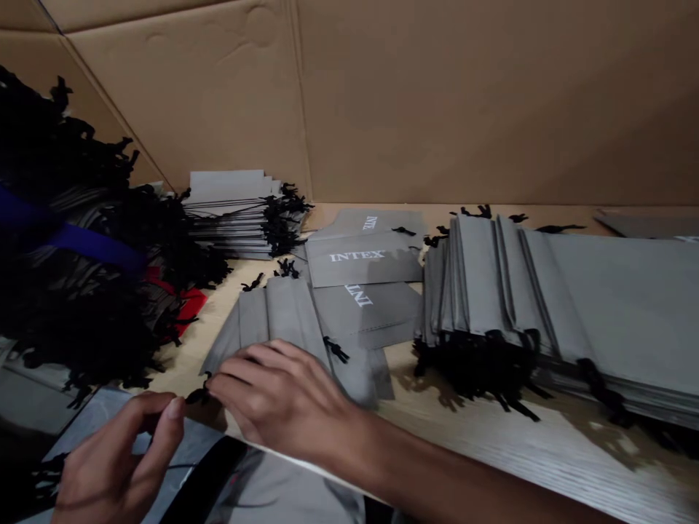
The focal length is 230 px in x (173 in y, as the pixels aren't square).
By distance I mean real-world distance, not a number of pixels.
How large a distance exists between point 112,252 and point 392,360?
350mm

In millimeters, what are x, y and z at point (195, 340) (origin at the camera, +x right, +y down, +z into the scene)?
(-213, 149, 279)

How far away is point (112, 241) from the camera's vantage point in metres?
0.187

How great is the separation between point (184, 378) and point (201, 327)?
0.274 feet

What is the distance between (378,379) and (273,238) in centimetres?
30.5

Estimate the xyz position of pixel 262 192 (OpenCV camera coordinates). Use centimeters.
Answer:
(-18.9, -20.5, 47.2)

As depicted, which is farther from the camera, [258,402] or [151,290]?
[151,290]

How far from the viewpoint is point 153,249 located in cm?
24.1

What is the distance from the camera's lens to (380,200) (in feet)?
1.953

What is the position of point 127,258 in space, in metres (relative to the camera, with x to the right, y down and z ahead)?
(-0.253, -0.006, 0.207)

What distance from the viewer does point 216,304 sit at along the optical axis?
32.9 cm

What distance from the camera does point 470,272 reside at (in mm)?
231

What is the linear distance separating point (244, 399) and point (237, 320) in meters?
0.143

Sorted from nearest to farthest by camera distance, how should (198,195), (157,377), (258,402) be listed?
1. (258,402)
2. (157,377)
3. (198,195)

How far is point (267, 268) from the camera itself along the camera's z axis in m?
0.394

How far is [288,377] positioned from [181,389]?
174 millimetres

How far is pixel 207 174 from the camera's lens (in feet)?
1.589

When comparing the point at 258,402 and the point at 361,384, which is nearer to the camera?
the point at 258,402

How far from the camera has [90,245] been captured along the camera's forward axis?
16.7 centimetres

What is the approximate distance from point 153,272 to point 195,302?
0.350ft

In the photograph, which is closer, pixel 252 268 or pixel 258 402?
pixel 258 402

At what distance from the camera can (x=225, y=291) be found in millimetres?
352

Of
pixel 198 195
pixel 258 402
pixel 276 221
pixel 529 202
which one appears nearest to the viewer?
pixel 258 402
